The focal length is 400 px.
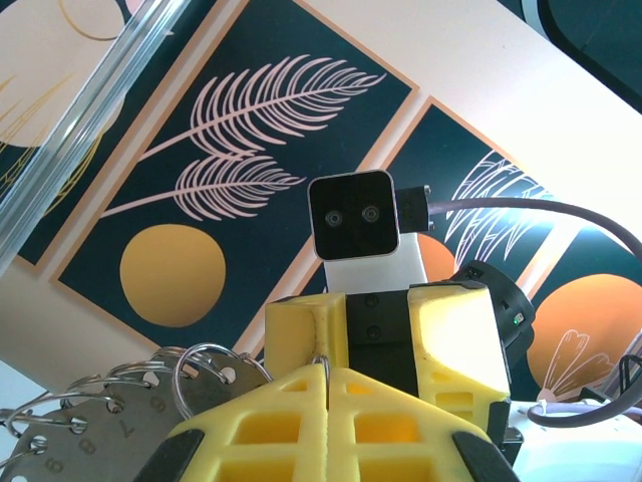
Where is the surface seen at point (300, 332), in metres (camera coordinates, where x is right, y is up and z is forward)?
(-0.006, -0.026, 0.117)

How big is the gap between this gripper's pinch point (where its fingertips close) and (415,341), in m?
0.028

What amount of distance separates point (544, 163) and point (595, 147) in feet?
0.324

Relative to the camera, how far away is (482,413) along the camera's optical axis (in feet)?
0.396

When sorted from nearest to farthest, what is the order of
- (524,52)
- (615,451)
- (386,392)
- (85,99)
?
(386,392) → (615,451) → (85,99) → (524,52)

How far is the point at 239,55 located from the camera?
0.660m

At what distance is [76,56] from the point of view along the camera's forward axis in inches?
22.22

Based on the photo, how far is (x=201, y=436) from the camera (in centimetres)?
6.3

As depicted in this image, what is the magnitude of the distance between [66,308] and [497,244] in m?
0.753

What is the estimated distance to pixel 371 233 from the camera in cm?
19.3

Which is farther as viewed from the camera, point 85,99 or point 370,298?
point 85,99

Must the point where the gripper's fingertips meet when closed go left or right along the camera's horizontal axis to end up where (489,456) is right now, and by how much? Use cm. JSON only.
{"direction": "right", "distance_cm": 2.4}

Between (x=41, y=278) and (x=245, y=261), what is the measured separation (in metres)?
0.342

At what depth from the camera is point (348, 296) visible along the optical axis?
0.186 meters

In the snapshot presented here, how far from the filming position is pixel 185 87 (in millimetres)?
658

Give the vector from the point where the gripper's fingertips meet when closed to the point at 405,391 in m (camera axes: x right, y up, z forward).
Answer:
(0.036, -0.030, 0.078)

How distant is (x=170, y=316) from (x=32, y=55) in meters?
0.420

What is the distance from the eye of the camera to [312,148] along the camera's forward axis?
26.59 inches

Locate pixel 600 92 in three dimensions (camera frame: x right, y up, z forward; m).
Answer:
(0.499, 0.266, 0.696)

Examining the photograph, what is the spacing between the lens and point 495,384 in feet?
0.367

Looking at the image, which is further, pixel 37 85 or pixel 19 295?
pixel 19 295

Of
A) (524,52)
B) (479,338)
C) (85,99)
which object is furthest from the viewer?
(524,52)

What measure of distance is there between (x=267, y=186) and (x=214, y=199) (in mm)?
93

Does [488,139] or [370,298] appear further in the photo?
[488,139]

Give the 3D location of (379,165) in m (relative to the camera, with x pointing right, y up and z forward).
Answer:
(0.104, 0.134, 0.684)

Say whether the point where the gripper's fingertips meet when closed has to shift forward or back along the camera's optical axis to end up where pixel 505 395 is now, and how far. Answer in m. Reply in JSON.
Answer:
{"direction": "forward", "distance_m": 0.020}

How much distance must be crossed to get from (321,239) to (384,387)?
12.0cm
